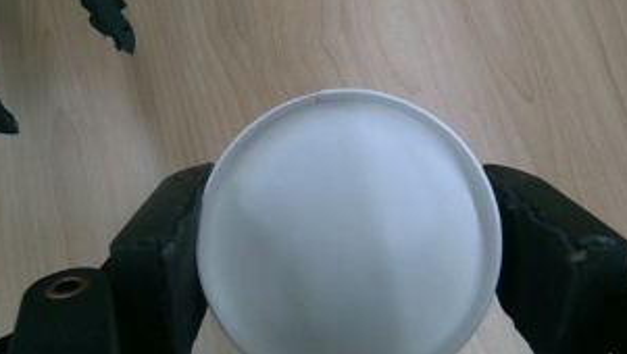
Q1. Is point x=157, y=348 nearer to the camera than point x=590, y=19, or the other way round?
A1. point x=157, y=348

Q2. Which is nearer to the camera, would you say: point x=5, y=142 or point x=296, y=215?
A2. point x=296, y=215

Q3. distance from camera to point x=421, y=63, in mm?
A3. 277

